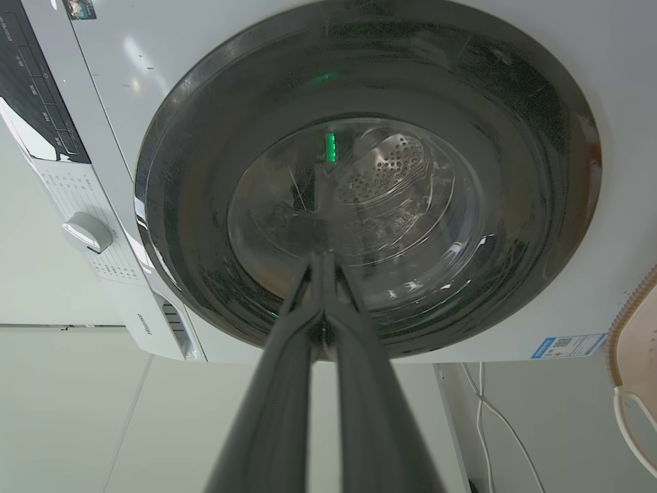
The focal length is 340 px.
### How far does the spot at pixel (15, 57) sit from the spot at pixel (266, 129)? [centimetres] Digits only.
27.6

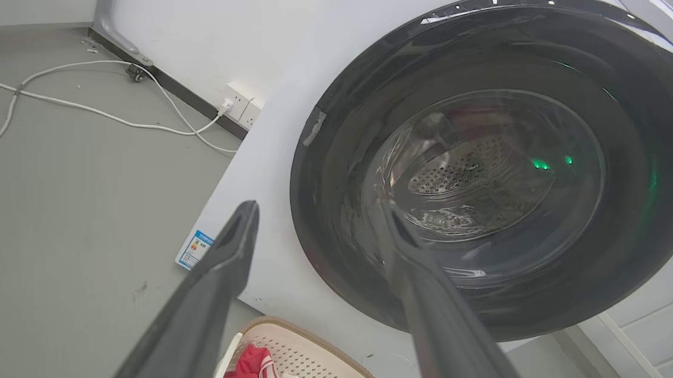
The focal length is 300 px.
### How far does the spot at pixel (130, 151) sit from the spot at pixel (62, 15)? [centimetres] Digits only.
48.4

